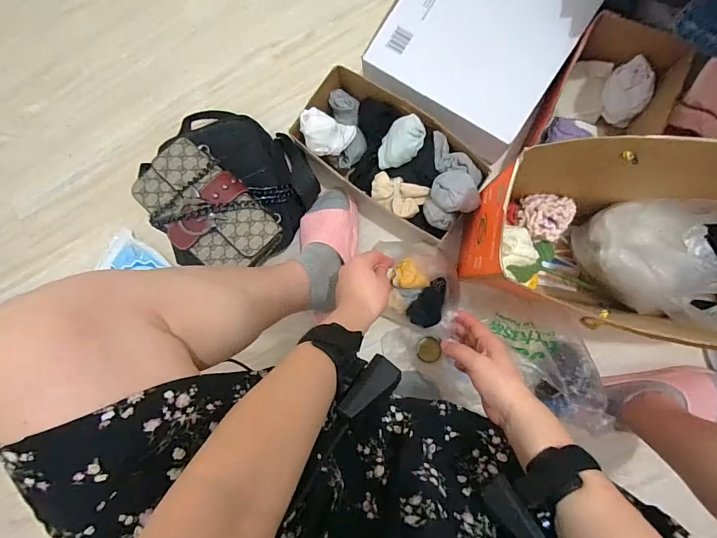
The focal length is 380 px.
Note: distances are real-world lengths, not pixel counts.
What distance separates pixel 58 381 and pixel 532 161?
0.62 meters

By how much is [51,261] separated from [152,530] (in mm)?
697

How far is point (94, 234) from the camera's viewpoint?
28.20 inches

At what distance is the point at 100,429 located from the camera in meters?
0.25

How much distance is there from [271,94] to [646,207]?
61.1 cm

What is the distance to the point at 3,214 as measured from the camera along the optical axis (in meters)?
0.76

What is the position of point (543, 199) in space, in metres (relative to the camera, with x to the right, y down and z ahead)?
(0.264, -0.099, 0.547)

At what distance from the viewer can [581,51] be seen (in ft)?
1.79

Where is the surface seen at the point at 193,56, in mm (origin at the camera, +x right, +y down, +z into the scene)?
(-307, -395, 710)

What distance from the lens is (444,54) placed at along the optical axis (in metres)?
0.59

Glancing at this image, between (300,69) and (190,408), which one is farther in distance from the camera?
(300,69)

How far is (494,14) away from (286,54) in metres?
0.36

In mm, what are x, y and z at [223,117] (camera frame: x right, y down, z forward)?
(-234, -262, 661)

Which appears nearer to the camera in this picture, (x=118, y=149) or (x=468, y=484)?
(x=468, y=484)

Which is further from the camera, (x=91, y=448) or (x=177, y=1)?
(x=177, y=1)

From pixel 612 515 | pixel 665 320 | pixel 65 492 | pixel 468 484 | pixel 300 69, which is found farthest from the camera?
pixel 300 69

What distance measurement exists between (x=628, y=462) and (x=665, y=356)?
0.706 ft

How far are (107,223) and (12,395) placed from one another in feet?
1.86

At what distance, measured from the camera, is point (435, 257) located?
1.928 ft

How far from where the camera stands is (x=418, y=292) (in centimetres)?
59.2

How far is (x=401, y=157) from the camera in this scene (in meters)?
0.55

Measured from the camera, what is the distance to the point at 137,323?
0.29 m

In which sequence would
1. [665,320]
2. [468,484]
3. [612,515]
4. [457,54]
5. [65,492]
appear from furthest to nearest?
[457,54], [665,320], [468,484], [612,515], [65,492]
